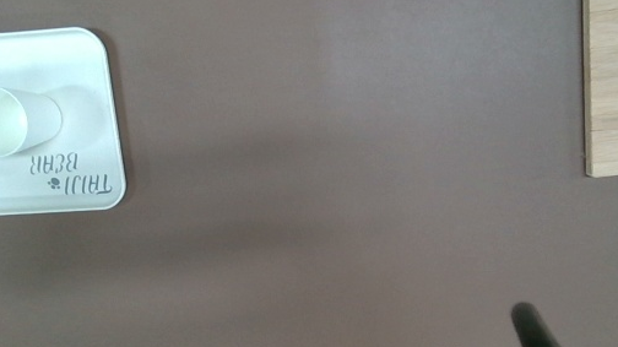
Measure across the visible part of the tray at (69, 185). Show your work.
Actual size ≈ 22.4 cm
Edges: (20, 33), (31, 214)
Apparent size = √((31 − 20)² + (214 − 33)²) = 181 px
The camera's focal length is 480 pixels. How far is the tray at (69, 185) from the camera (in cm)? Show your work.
Depth = focal length × actual size / apparent size = 480 × 22.4 / 181 = 59.4 cm
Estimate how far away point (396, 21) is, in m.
0.542
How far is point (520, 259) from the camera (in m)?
0.591
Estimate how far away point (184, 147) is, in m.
0.583
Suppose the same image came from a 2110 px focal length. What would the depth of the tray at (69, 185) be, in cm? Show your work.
Depth = focal length × actual size / apparent size = 2110 × 22.4 / 181 = 261.1 cm
